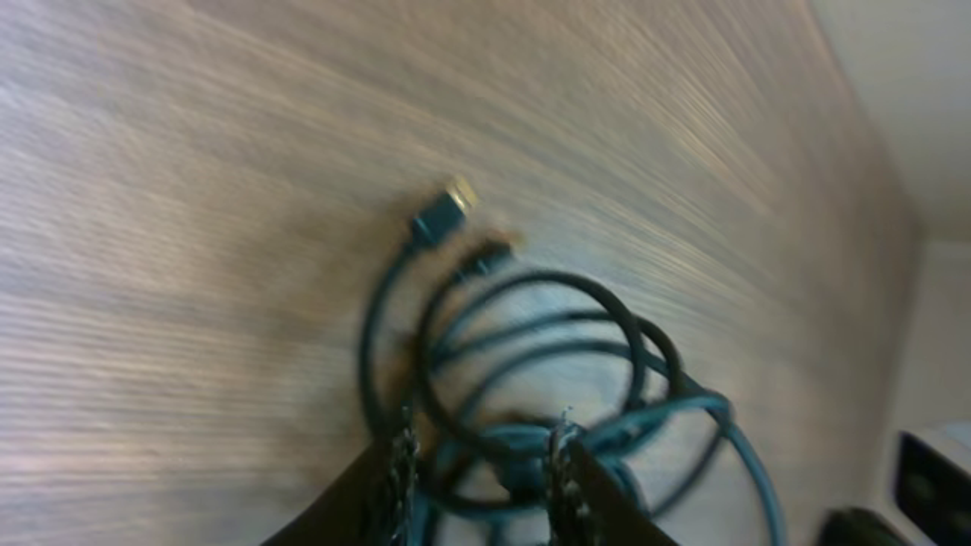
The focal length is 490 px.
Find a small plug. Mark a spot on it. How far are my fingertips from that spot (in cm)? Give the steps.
Where the fingertips would meet: pixel (481, 448), depth ≈ 9.5 cm
Small plug: pixel (440, 220), depth ≈ 19.3 cm
Forward = object depth - fingertip depth = 19.3 - 9.5 = 9.8 cm
Right of the fingertips ≈ -1.7 cm
Down from the fingertips ≈ -5.5 cm
Distance = sqrt(forward^2 + right^2 + down^2) = sqrt(9.8^2 + (-1.7)^2 + (-5.5)^2) = 11.4 cm
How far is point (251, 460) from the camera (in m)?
0.164
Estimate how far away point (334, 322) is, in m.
0.177
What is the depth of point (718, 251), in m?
0.352
